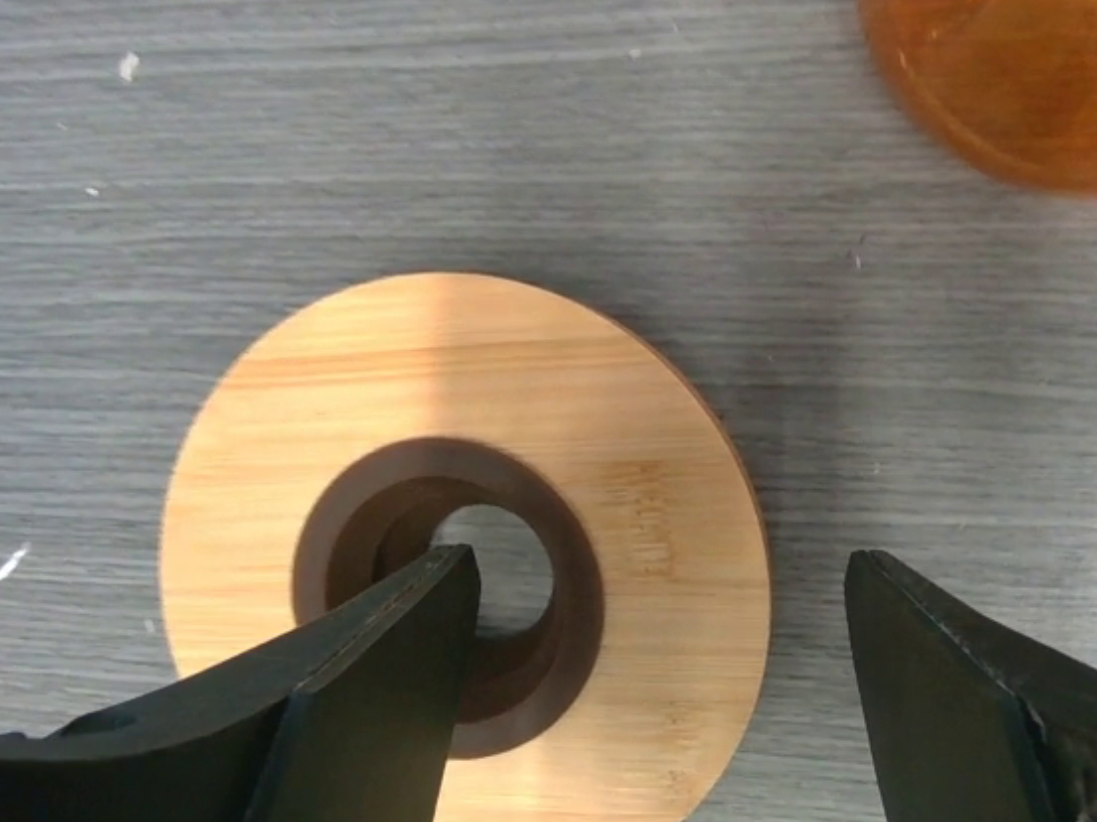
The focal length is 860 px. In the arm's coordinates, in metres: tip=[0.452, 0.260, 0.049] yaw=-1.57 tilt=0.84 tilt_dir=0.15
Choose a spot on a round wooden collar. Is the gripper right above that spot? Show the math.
Round wooden collar: pixel (446, 394)
Going straight down, the gripper lands at: (657, 568)
Offset right in the image ≈ -0.037 m
Offset up in the image ≈ 0.031 m
Image right, in the arm's axes = (cos(yaw), sin(yaw)) = (cos(-1.57), sin(-1.57)) = (0.001, -1.000)
Image up, in the arm's axes = (-sin(yaw), cos(yaw)) = (1.000, 0.001)
Move = offset right · image right + offset up · image up = -0.037 · (0.001, -1.000) + 0.031 · (1.000, 0.001) = (0.031, 0.037) m
Goal = tip + move = (0.452, 0.260) + (0.031, 0.037) = (0.483, 0.297) m
Length of the move = √(0.031² + 0.037²) = 0.048 m
Lined up (within 0.02 m)? 0.048 ≥ 0.02, so no
